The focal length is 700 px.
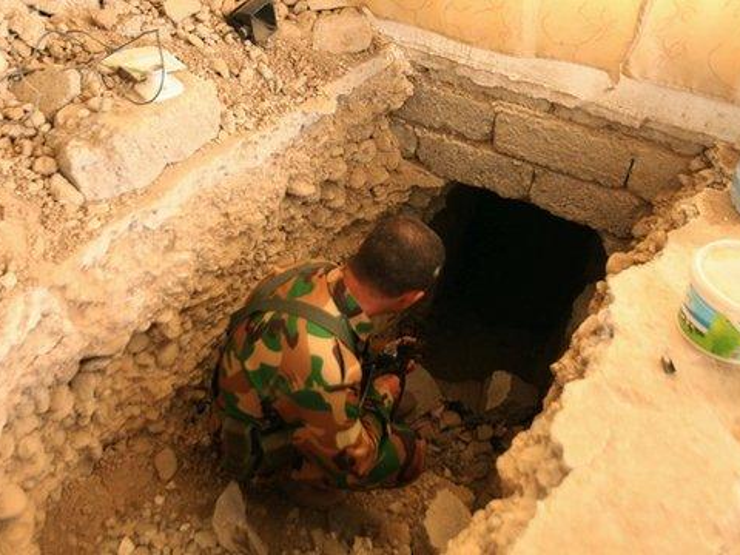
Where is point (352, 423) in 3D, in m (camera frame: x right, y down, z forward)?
(-0.06, 0.52, 2.49)

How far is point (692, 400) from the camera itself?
1.89 metres

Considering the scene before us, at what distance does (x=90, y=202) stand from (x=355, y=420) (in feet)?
3.86

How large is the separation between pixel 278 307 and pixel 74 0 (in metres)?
1.39

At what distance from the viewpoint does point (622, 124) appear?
9.66 feet

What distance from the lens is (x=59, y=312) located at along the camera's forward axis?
83.9 inches

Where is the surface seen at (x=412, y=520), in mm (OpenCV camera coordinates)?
(182, 1051, 3028)

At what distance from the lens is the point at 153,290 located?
244 centimetres

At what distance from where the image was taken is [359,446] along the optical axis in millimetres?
2536

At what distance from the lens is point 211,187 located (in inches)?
99.5

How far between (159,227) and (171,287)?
0.82 ft

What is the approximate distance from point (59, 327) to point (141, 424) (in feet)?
2.21

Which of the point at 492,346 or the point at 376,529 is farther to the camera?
the point at 492,346

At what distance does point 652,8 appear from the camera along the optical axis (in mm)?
2603

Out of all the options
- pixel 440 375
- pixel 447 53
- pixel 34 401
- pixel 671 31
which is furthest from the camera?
pixel 440 375

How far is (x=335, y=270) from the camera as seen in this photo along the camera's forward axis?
8.17 ft

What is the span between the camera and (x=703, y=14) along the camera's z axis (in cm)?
253

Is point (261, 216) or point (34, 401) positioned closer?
point (34, 401)

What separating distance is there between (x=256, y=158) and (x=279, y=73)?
0.45 meters

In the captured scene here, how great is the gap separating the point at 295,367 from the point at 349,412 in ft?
0.86

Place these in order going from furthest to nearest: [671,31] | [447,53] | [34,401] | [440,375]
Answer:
[440,375], [447,53], [671,31], [34,401]

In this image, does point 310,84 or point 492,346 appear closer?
point 310,84

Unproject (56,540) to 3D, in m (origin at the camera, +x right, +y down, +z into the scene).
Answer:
(-1.09, 0.91, 2.36)
